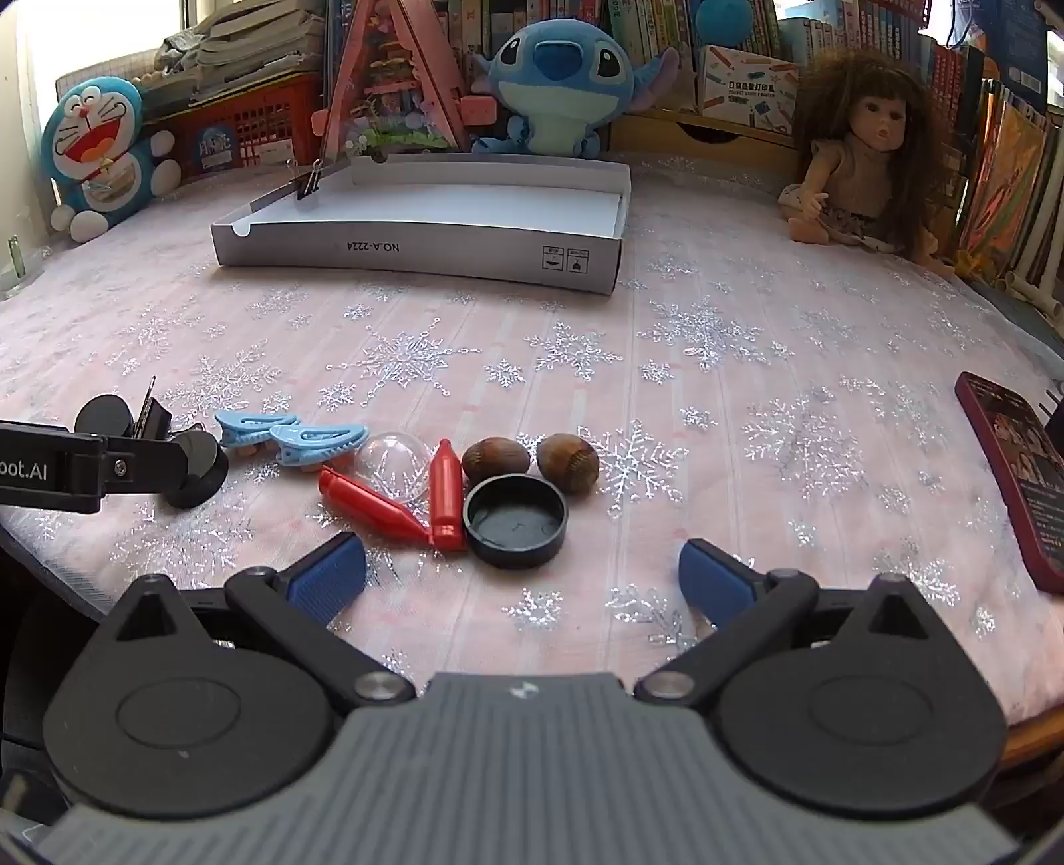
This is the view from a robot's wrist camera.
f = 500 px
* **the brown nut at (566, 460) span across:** 0.9 inches
